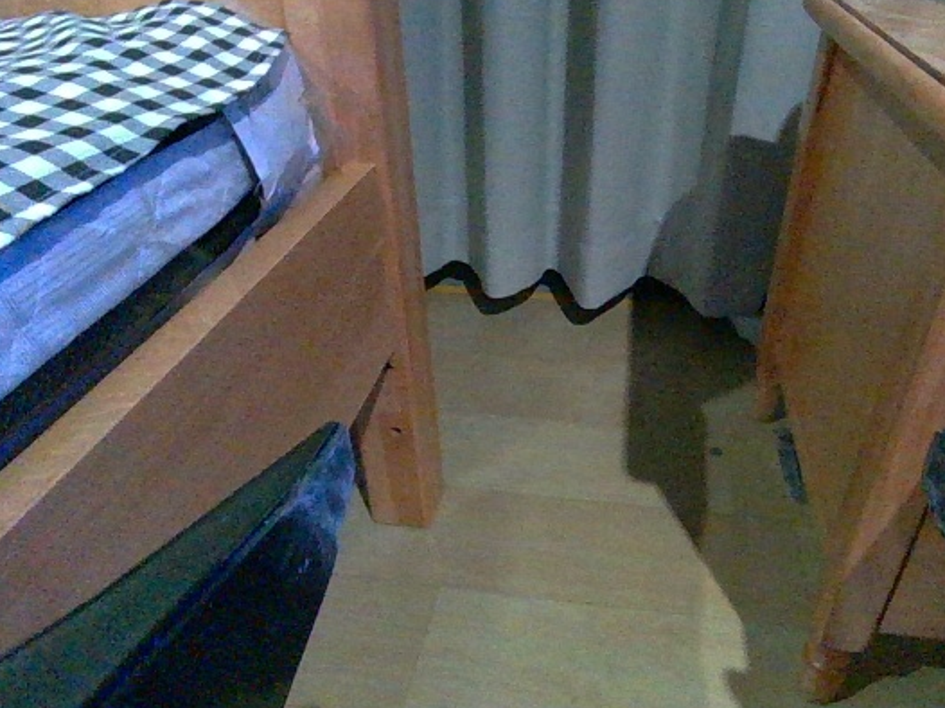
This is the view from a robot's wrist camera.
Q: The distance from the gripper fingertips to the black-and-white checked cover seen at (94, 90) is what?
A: 35.6cm
